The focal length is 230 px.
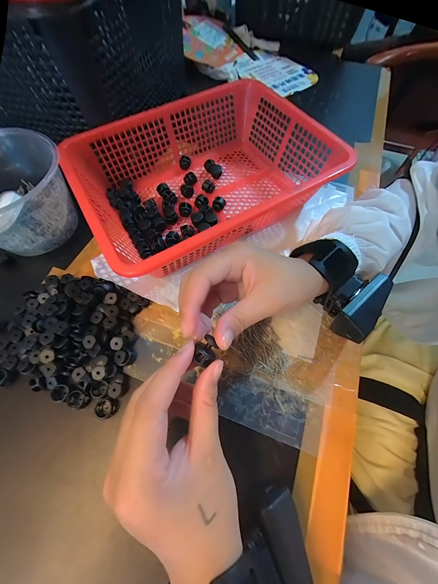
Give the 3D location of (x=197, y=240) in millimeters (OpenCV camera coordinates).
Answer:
(-20, -48, 216)

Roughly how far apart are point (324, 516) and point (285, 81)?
0.706 m

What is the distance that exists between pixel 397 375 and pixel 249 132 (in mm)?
420

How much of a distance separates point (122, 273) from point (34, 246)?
0.168 m

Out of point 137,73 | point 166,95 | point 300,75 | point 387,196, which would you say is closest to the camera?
point 387,196

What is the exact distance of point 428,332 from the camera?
242 mm

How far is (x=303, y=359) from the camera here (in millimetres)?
240

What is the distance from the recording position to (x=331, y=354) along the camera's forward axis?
0.243 meters

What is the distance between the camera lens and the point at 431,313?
10.02 inches

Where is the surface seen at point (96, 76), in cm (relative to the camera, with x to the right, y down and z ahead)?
(-13.8, -24.3, 26.1)

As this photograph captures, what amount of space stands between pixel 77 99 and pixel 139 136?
7.2 centimetres

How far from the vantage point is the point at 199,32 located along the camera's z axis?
1.616 feet

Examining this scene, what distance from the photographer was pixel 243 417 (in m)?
0.220

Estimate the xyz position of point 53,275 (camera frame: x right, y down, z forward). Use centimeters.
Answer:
(-19.8, -2.0, 27.7)

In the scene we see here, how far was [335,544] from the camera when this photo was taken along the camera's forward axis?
0.182 metres

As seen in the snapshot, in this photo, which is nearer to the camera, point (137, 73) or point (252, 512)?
point (252, 512)

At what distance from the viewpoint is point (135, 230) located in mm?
294

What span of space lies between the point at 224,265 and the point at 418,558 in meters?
0.290

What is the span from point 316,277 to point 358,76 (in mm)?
549

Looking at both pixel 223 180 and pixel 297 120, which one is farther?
pixel 223 180

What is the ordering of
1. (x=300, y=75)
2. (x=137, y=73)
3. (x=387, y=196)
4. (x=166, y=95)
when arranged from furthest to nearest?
(x=300, y=75)
(x=166, y=95)
(x=137, y=73)
(x=387, y=196)

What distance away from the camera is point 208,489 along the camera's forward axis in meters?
0.132

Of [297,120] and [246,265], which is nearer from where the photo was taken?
[246,265]
